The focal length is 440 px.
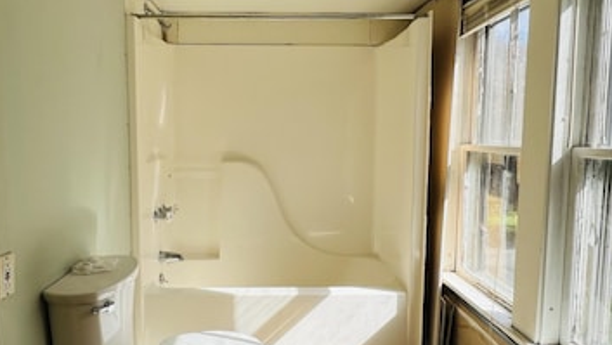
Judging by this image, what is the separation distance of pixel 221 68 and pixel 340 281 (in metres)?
1.85

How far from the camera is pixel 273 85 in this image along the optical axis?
3.34m

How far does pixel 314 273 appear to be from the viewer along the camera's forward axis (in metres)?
3.35

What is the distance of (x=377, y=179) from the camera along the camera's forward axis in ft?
10.9

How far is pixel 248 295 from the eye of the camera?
2.48 metres

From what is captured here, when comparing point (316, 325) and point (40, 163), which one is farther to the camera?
point (316, 325)

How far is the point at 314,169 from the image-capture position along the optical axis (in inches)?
135

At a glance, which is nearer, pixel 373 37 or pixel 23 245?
pixel 23 245

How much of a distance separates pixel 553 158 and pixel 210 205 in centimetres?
241

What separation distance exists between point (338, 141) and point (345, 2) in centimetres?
102

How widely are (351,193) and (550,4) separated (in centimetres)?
201

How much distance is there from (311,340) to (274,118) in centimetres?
164

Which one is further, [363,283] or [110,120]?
[363,283]

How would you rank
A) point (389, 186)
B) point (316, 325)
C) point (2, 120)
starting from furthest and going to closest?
point (389, 186)
point (316, 325)
point (2, 120)

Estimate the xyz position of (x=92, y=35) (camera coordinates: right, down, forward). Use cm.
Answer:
(-90, -58, 180)

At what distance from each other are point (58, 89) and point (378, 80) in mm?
2283

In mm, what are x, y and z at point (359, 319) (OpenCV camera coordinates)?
(298, 842, 2523)

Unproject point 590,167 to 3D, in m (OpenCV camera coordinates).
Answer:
(1.00, -0.02, 1.60)

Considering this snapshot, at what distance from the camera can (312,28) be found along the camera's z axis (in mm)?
3358

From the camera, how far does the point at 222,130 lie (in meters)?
3.35

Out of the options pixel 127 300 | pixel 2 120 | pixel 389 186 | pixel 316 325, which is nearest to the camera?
pixel 2 120

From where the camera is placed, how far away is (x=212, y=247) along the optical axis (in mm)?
3394

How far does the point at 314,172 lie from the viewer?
135 inches
